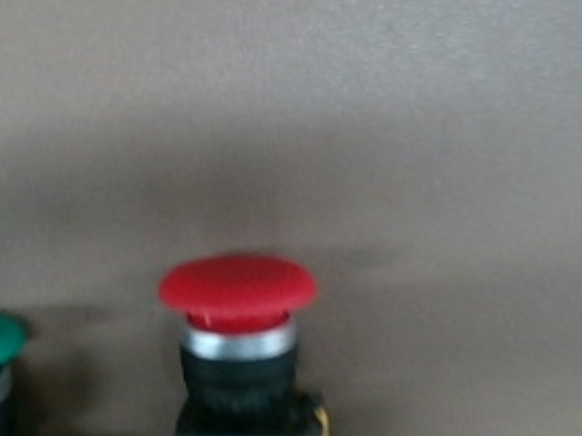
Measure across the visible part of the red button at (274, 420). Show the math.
Actual size ≈ 3.8 cm
Edges: (176, 422), (328, 420)
Size in pixels = √((328 − 176)² + (422 − 420)²) = 152 px
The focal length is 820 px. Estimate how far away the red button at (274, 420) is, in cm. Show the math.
Distance = focal length × actual size ÷ size in pixels = 820 × 3.8 ÷ 152 = 20.5 cm
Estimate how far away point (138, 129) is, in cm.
21.7
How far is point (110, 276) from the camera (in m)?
0.222
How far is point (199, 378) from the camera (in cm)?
19.9
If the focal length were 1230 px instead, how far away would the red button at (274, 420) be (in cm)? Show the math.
Distance = focal length × actual size ÷ size in pixels = 1230 × 3.8 ÷ 152 = 30.8 cm
